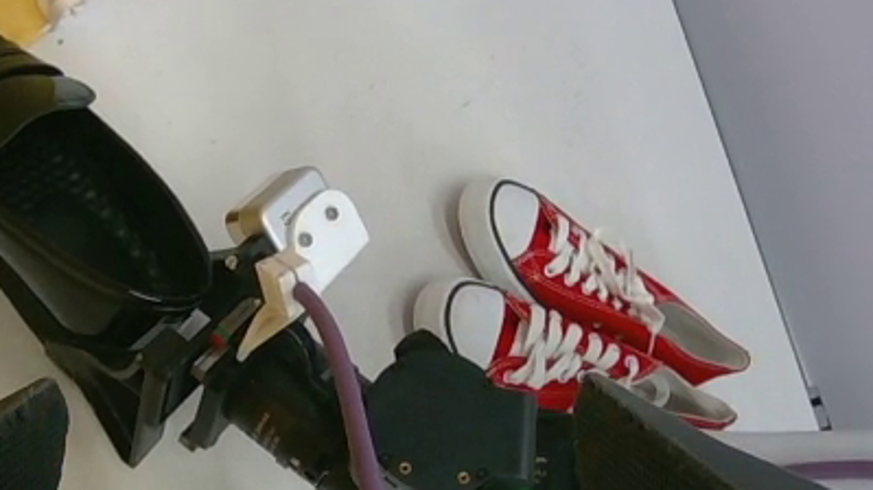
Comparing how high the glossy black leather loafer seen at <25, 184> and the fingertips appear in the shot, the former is higher.
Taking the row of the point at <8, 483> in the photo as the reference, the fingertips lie above it.
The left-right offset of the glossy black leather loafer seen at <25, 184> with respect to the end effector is 14 cm left.
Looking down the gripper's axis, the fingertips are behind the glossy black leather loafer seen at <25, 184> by 22 cm.
